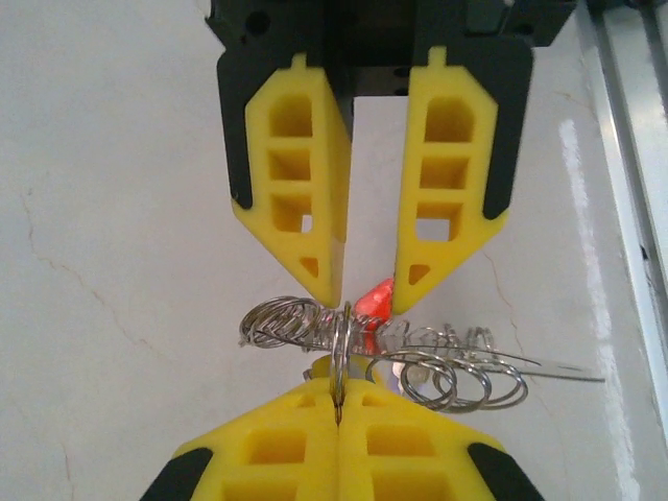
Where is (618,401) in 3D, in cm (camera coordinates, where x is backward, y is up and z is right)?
(-24.1, -9.0, 16.9)

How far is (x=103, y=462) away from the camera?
315 mm

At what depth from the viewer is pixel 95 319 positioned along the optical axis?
33.9 centimetres

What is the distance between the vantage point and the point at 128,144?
1.185 ft

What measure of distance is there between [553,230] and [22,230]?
0.444 m

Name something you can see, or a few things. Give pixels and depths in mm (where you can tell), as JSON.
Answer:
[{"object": "pale table", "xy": [126, 157], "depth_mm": 359}, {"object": "thin grey metal wire keyring", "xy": [338, 360]}]

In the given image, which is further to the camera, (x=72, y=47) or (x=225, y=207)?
(x=72, y=47)

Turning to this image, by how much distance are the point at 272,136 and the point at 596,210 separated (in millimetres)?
244

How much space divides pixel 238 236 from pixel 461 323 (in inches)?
6.94

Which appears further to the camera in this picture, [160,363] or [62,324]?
[62,324]

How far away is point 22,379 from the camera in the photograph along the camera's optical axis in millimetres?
347

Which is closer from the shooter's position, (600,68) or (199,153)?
(600,68)

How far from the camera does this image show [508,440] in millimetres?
251

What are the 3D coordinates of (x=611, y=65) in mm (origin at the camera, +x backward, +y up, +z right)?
(-274, 125, 187)

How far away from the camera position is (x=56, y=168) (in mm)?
377

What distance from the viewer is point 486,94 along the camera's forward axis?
0.289ft

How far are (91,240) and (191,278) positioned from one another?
107mm

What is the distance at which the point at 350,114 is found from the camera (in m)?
0.139
